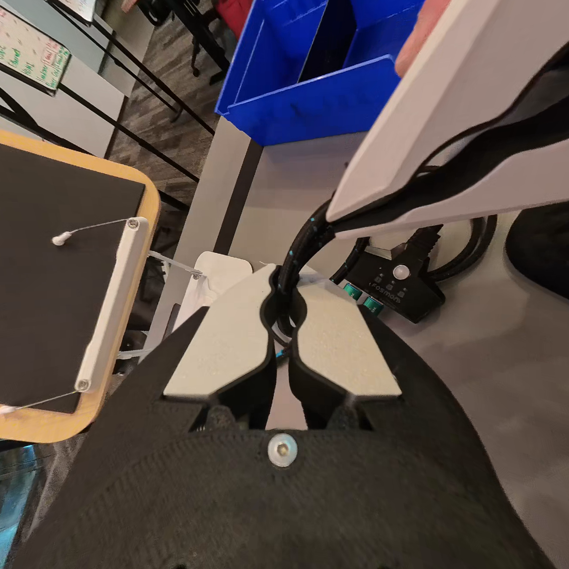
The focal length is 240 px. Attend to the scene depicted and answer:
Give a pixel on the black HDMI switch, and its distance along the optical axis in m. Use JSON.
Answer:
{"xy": [400, 287], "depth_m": 0.236}

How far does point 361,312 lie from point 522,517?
24.7cm

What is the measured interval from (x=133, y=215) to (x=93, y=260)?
71mm

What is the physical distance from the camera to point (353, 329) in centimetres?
8.3

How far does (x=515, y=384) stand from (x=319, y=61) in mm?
444

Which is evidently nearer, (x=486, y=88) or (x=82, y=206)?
(x=486, y=88)

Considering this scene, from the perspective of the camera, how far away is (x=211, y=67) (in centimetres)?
234.7

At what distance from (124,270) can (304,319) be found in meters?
0.27

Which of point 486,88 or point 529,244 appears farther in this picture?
point 529,244

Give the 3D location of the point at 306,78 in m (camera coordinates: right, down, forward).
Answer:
(0.031, -0.284, 0.330)

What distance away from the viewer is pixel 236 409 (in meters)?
0.07

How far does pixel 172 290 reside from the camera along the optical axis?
53.1 centimetres

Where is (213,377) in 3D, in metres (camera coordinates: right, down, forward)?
(-0.020, 0.026, 0.067)

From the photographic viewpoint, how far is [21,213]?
0.28 meters

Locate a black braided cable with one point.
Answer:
(303, 246)

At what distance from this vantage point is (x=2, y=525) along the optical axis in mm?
2616

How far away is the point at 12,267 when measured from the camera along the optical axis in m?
0.28

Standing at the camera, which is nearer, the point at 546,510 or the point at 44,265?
the point at 546,510

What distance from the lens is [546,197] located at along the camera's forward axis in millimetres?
65
